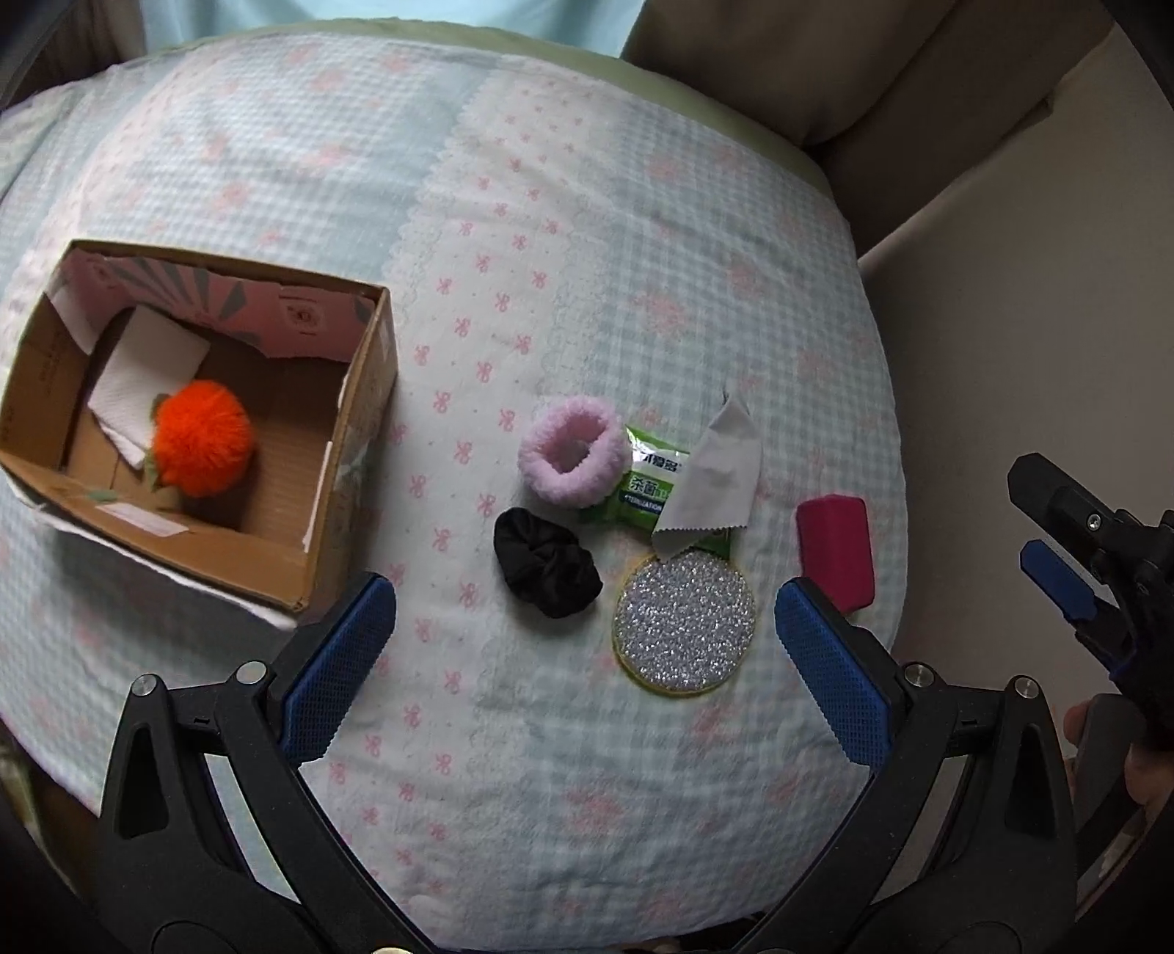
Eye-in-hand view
To avoid crossing, the arm entering from the image's left edge should take which object, the orange pom-pom or the pink scrunchie?
the orange pom-pom

Suppose the orange pom-pom is pushed on its left side, camera view. Does it slide toward the pink scrunchie?
yes

